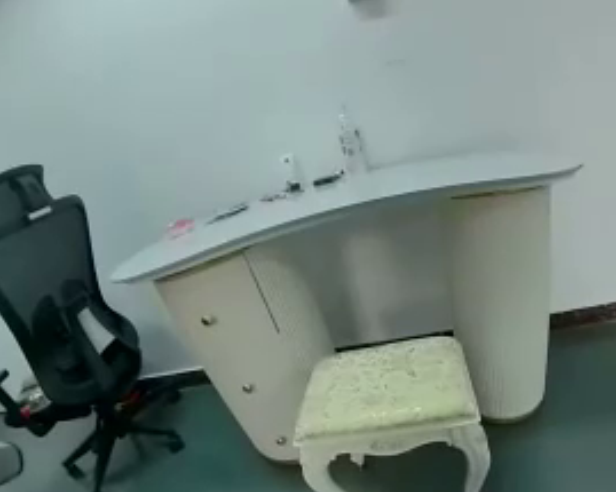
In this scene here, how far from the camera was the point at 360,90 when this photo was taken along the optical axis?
1.058 metres

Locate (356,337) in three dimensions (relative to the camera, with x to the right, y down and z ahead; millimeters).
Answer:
(186, 365, 1356)

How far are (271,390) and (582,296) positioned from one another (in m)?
1.198

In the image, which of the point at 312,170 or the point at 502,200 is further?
the point at 312,170

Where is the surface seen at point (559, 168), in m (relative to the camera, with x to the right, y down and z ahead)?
(0.463, -0.176, 0.562)

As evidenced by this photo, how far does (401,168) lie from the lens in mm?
1009

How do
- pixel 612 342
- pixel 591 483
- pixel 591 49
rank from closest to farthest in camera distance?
1. pixel 591 483
2. pixel 591 49
3. pixel 612 342

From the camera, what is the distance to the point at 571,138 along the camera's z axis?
0.927 m

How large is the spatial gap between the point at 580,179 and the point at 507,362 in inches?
27.68

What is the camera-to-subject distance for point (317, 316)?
0.993 m

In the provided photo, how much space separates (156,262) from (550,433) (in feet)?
3.729

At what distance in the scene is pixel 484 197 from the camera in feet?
2.147

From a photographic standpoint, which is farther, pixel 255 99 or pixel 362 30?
pixel 255 99

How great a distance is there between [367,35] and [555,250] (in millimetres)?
943

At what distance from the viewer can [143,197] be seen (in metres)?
1.327

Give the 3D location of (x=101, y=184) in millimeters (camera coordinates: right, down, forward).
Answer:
(-797, -262, 1351)

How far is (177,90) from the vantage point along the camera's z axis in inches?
46.50

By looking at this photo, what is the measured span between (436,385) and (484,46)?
3.230ft

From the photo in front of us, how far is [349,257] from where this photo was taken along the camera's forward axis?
1.256 meters

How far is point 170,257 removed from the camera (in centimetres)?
77.6

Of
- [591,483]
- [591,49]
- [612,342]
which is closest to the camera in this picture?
[591,483]

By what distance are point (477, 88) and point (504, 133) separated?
0.538 feet

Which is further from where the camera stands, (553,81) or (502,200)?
(553,81)
